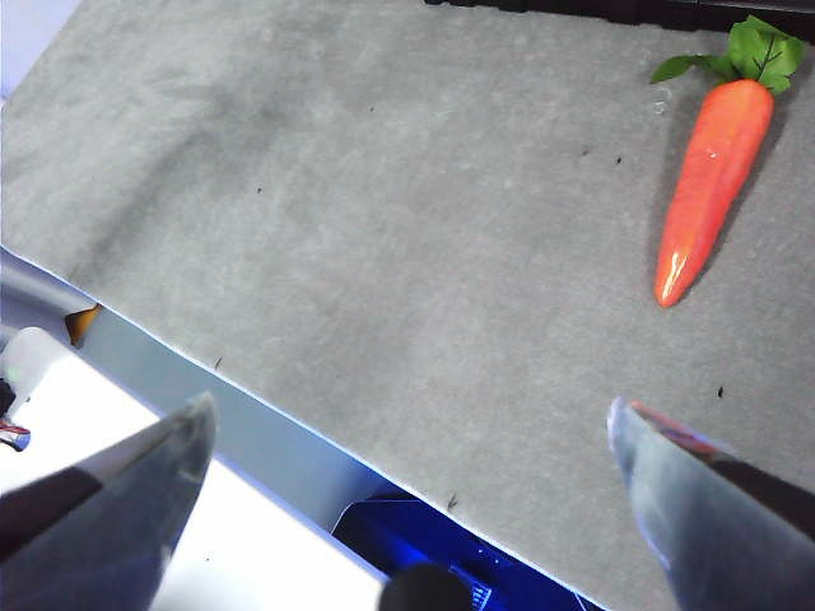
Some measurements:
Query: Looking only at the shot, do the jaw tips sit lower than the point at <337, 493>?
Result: no
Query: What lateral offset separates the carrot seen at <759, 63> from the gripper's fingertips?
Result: right 20.5 centimeters
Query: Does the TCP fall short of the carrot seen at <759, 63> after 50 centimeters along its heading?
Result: no
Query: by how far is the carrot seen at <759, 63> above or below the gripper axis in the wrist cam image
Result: up 8.2 centimeters
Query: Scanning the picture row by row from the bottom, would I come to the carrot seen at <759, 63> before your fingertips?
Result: no
